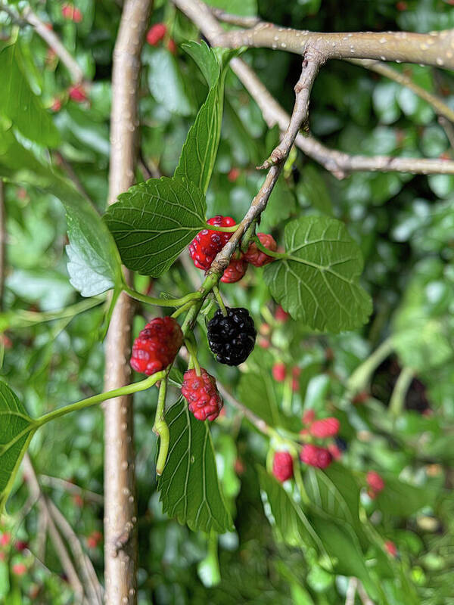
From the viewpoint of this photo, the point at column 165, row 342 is 26 cm away.
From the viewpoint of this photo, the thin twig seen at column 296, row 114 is 26 cm away.
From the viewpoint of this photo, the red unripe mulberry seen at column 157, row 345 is 25 cm away.
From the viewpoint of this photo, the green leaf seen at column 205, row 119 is 27 cm away.
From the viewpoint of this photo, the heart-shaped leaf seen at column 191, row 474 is 29 cm away.
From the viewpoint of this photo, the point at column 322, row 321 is 32 cm away.
